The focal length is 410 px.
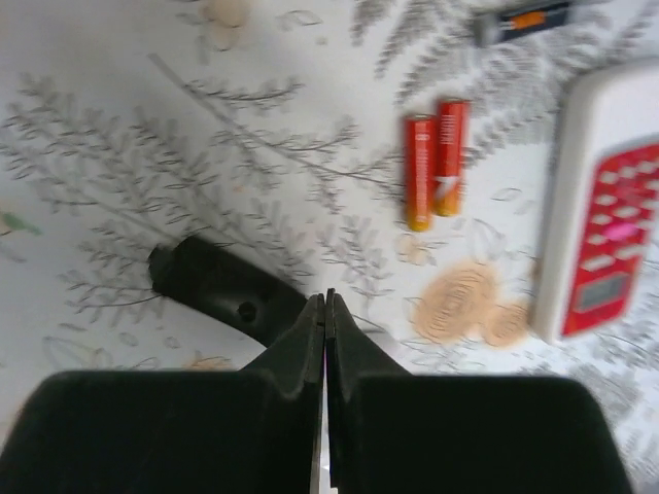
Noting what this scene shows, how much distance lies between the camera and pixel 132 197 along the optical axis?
0.13m

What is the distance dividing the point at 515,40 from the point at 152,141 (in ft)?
0.42

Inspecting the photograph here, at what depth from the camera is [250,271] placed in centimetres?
15.1

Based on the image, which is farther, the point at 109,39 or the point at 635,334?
the point at 635,334

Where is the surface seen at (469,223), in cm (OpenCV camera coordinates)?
(6.0, -1.2, 17.4)

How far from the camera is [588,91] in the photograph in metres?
0.15

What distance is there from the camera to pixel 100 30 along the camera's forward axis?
0.349ft

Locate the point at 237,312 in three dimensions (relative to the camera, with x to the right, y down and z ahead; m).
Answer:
(-0.034, 0.023, 0.150)

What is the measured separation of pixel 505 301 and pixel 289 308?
114 mm

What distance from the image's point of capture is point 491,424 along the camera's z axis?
3.2 centimetres

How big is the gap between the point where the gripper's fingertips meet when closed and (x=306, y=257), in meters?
0.02

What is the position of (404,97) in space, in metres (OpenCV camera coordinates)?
(0.026, -0.053, 0.139)

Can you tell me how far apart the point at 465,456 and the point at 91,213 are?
0.13 m

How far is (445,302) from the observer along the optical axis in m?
0.19

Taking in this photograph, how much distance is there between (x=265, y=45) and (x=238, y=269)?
0.245 feet

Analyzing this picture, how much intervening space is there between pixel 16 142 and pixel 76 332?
0.221 ft

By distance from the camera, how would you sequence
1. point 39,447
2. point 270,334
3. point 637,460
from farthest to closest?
1. point 637,460
2. point 270,334
3. point 39,447

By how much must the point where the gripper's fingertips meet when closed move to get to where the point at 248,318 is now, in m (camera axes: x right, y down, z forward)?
(-0.029, 0.006, 0.003)

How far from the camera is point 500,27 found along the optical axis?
13.0 centimetres

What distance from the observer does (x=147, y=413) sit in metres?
0.03

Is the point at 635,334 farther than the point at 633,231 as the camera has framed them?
Yes

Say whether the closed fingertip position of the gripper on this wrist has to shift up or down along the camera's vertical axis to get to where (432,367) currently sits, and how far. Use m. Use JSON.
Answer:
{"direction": "down", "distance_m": 0.042}

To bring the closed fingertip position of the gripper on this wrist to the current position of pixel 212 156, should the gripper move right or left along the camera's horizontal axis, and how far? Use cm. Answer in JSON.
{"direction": "left", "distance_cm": 3.6}

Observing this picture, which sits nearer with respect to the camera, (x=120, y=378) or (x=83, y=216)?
(x=120, y=378)

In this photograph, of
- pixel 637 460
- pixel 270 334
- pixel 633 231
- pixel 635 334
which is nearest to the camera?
pixel 270 334

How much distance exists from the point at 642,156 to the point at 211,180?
17.0 centimetres

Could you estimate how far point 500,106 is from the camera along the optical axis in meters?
0.15
